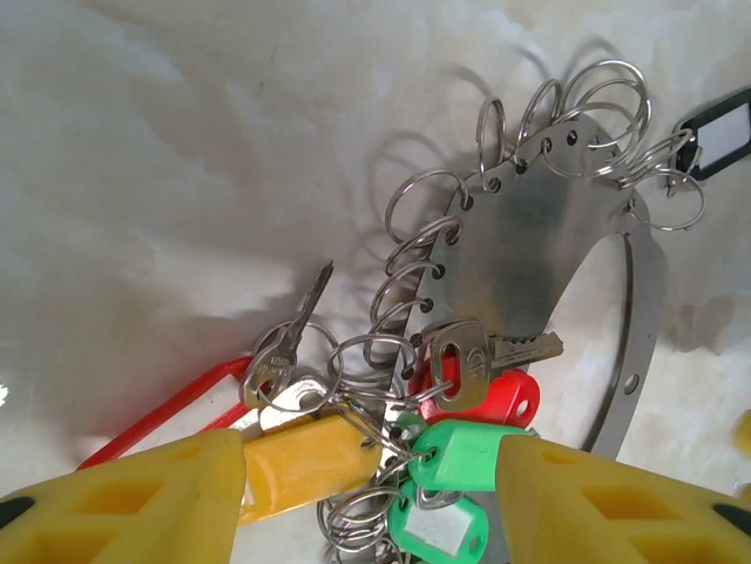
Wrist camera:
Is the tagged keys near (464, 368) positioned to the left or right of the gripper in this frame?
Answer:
Right
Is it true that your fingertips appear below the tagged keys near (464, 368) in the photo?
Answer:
Yes
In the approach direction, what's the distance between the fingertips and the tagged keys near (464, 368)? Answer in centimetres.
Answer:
3.7 centimetres
